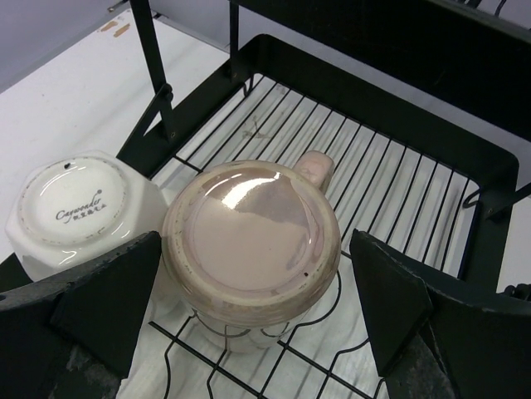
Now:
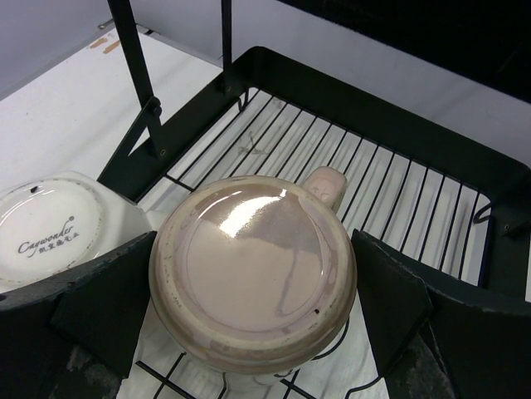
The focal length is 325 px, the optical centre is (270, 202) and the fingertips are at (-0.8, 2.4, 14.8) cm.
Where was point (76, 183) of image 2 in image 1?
[103, 161]
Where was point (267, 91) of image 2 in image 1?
[271, 77]
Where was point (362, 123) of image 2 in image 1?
[362, 110]
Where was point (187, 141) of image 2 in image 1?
[195, 125]
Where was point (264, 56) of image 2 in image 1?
[269, 44]
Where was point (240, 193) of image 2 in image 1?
[240, 175]
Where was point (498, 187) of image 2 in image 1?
[487, 174]
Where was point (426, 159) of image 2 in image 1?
[421, 146]
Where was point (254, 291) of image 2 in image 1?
[254, 256]
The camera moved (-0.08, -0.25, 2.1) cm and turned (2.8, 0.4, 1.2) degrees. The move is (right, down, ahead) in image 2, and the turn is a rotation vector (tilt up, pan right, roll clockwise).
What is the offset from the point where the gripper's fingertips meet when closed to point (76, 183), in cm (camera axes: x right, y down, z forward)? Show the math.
In image 1: (103, 161)
Lens distortion: small
Corrected for the turn = (103, 161) rotated by (-2.8, -0.4, -1.2) degrees = (100, 180)
Disparity in x = 100 − 76 = 24 px
Pixels from centre = 100 − 270 = -170 px
Depth = (focal length × move right − pixels from centre × move ahead) / disparity = (325 × (-0.08) − (-170) × 2.1) / 24 = (-26 − (-357)) / 24 = 331 / 24 = 13.8 cm
Right of the camera = (x − centre x) × depth / focal length = (76 − 270) × 13.8 / 325 = -8.2 cm
Down from the camera = (y − centre y) × depth / focal length = (183 − 202) × 13.8 / 325 = -0.8 cm
From the fingertips = (right, down, depth) − fingertips = (-8.2, -0.8, 13.8) − (-0.8, 2.4, 14.8) = (-7.4, -3.2, -1.0) cm
Would the fingertips close on that exact spot? no
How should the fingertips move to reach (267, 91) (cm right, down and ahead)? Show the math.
In image 1: (271, 77)
Lens distortion: small
Corrected for the turn = (271, 77) rotated by (-2.8, -0.4, -1.2) degrees = (266, 95)
Disparity in y = 95 − 91 = 4 px, too small to triangulate
Estimated depth ≈ 35.4 cm
Right of the camera = (x − centre x) × depth / focal length = (267 − 270) × 35.4 / 325 = -0.3 cm
Down from the camera = (y − centre y) × depth / focal length = (91 − 202) × 35.4 / 325 = -12.1 cm
From the fingertips = (right, down, depth) − fingertips = (-0.3, -12.1, 35.4) − (-0.8, 2.4, 14.8) = (0.5, -14.5, 20.6) cm
Would the fingertips close on that exact spot? no
